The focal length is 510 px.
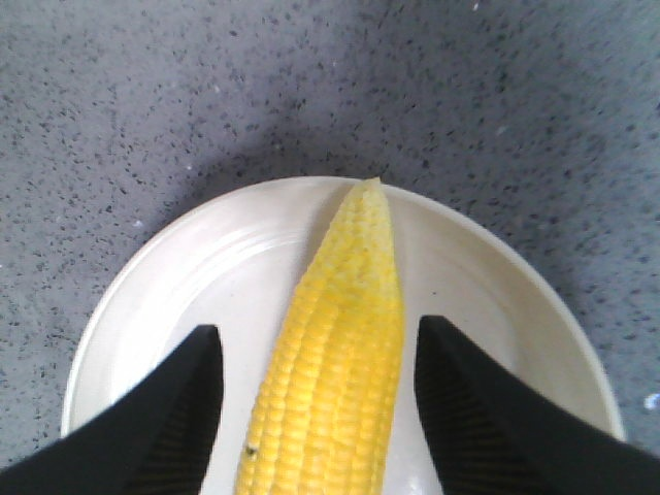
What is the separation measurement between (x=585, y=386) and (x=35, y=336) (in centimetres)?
21.7

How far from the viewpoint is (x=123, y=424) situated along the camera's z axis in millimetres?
76

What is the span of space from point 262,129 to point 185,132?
0.03 meters

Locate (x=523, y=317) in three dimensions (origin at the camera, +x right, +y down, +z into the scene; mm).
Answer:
(64, 30, 164)

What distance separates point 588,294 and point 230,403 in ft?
0.45

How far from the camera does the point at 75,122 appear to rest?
0.23 meters

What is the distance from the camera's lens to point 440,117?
0.636ft

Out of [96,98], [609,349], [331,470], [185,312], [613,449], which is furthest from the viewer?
[96,98]

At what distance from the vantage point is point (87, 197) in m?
0.22

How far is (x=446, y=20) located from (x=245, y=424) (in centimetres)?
17.3

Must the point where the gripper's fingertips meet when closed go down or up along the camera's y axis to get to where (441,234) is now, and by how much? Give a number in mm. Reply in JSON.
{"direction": "up", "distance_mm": 27}

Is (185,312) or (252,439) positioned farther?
(185,312)

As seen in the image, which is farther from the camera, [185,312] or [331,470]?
[185,312]

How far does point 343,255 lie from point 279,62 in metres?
0.09

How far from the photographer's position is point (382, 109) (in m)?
0.20

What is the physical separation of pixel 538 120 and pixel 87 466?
176mm

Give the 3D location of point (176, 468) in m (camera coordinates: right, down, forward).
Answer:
(-0.023, 0.038, 0.080)

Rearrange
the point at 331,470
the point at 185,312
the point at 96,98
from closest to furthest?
the point at 331,470 → the point at 185,312 → the point at 96,98

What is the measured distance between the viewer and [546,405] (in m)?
0.08

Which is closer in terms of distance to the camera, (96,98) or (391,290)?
(391,290)

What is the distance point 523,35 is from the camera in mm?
189

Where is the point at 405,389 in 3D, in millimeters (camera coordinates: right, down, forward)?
(31, 60, 187)

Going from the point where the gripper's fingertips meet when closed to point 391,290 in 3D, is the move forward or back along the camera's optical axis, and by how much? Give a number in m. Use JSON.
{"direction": "forward", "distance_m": 0.040}

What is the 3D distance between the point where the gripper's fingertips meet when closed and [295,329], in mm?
41

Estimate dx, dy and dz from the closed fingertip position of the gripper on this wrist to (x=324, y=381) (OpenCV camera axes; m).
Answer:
(0.001, 0.017, 0.034)

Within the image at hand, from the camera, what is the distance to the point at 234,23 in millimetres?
215

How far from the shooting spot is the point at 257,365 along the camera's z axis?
0.646 ft
